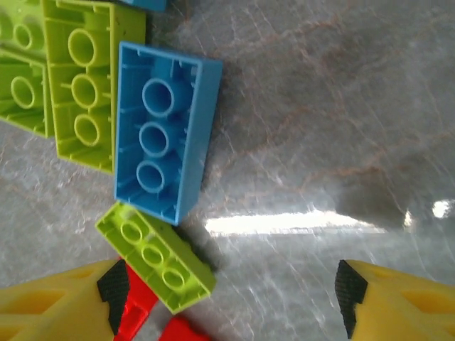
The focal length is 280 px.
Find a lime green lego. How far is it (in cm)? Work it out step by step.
Location: (146, 241)
Edge pixels: (114, 204), (199, 300)
Size in pixels = √((199 - 114)² + (300 - 204)²) = 128 px
Physical size ≈ 6.3 cm
Depth = focal length × physical size / size in pixels = 280 × 6.3 / 128 = 13.8 cm
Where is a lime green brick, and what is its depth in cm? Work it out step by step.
Location: (25, 109)
Edge pixels: (27, 57), (27, 130)
Size in pixels = 130 - 57 = 73 px
Physical size ≈ 3.2 cm
Depth = focal length × physical size / size in pixels = 280 × 3.2 / 73 = 12.3 cm
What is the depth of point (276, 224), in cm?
12.5
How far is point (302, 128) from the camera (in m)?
0.107
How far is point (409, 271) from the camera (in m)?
0.112
